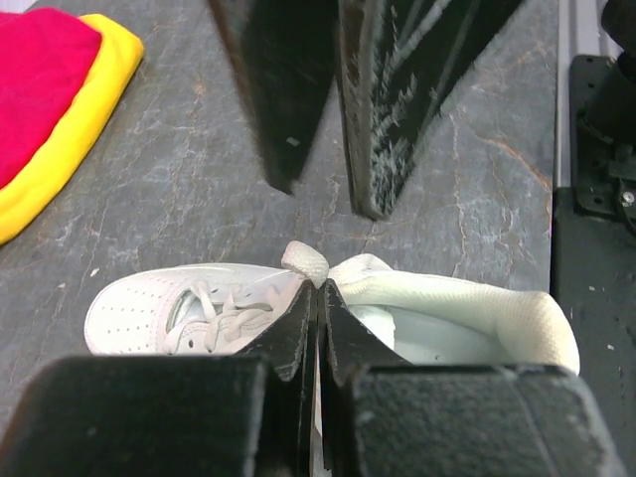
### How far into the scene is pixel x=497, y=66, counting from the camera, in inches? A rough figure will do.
16 in.

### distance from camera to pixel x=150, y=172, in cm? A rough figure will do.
37 cm.

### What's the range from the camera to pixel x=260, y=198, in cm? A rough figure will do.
35 cm.

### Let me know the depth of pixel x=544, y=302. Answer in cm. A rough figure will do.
16 cm.

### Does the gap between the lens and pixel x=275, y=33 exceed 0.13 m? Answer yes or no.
No.

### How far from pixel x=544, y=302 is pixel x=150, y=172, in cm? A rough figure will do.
35 cm.

